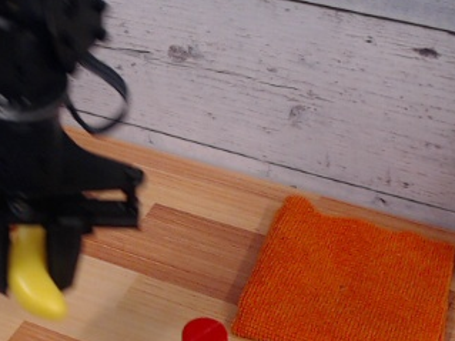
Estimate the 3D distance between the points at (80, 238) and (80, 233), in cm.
0.4
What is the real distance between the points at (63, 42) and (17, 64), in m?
0.020
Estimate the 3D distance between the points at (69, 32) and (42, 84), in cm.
2.4
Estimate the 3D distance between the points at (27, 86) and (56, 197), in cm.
7.4
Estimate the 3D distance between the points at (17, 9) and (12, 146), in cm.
5.8
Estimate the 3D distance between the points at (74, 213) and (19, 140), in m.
0.046
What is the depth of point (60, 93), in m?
0.339
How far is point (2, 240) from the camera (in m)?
0.402
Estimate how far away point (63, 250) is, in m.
0.395
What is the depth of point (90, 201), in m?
0.392
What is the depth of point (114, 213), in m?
0.391
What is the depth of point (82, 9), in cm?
31.9
